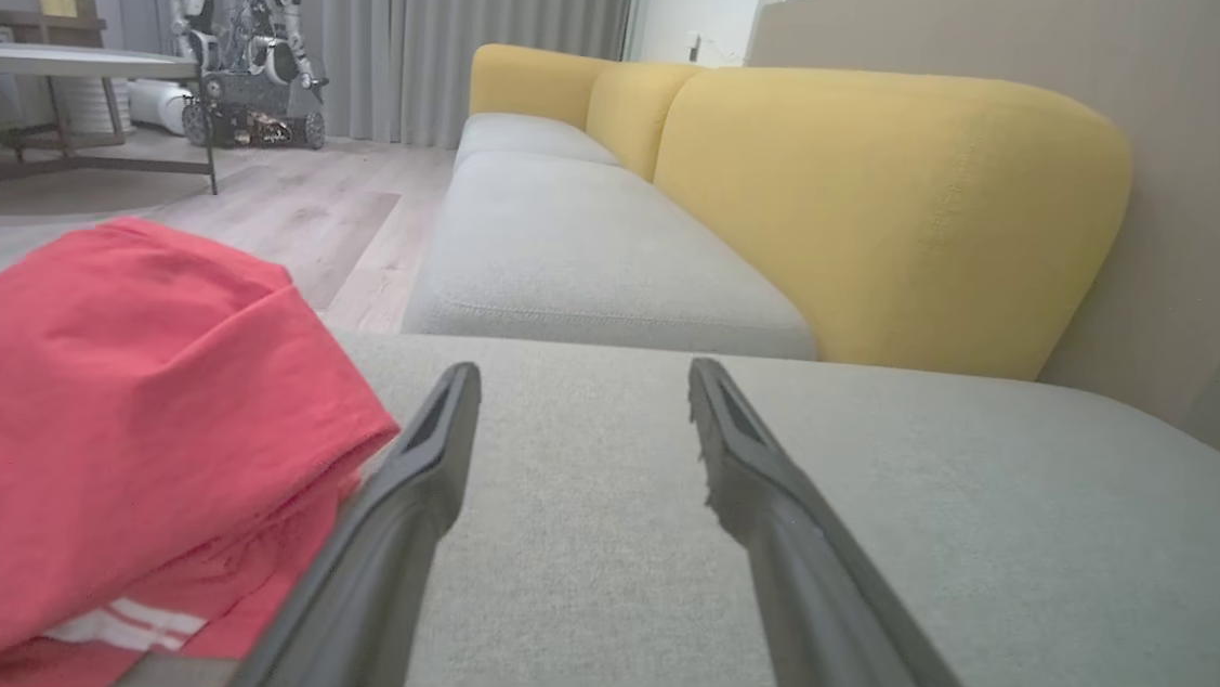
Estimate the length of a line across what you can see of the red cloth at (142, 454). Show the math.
Actual span: about 17.3 cm
Opposite edges: (142, 221), (142, 653)
Span in the image = 653 - 221 = 432 px
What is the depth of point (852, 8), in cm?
126.2
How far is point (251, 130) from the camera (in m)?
2.77
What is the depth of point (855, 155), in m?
0.76
